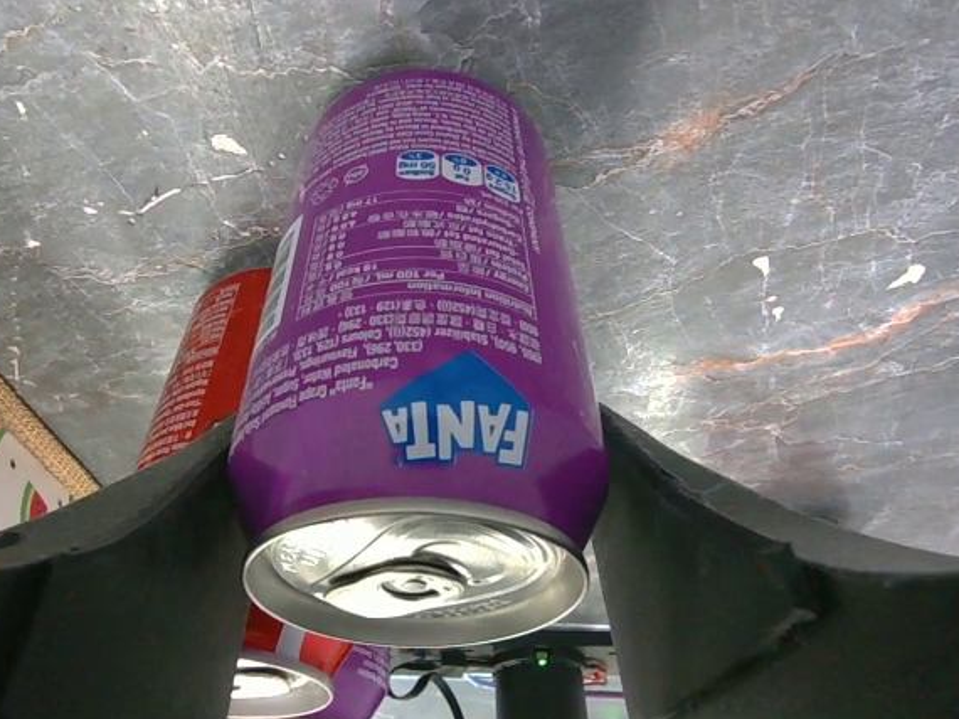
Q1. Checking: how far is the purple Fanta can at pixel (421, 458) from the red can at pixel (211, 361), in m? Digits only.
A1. 0.102

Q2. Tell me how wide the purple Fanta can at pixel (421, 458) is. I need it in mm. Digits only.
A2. 57

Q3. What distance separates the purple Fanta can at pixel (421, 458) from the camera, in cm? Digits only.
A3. 8.8

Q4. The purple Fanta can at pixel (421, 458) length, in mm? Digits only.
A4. 120

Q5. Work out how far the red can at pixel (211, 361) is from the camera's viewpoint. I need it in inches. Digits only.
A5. 6.8

